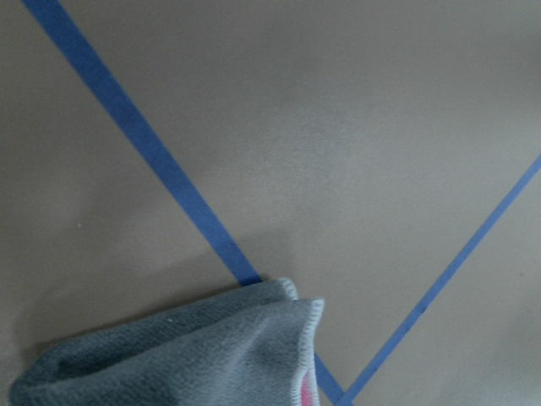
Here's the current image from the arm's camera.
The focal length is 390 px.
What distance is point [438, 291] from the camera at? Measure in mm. Approximately 278 mm
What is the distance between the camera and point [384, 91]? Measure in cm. Approximately 22.4 cm
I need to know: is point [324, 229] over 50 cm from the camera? No
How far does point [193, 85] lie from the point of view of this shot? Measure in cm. Approximately 16.9 cm
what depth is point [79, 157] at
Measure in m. Approximately 0.151 m
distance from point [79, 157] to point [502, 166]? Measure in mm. Approximately 287 mm
